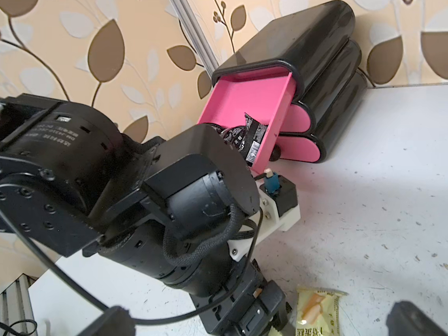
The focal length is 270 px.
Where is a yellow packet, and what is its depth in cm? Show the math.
Pixel: (318, 329)
Edge pixels: (296, 326), (339, 327)
Span in pixels = sqrt((339 - 296)^2 + (327 - 326)^2) = 43 px
True span ≈ 4.3 cm
Distance from the camera = focal length * true span / span in pixels = 270 * 4.3 / 43 = 27.0 cm
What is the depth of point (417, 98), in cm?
48.1
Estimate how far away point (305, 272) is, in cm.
33.4
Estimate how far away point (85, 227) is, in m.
0.16
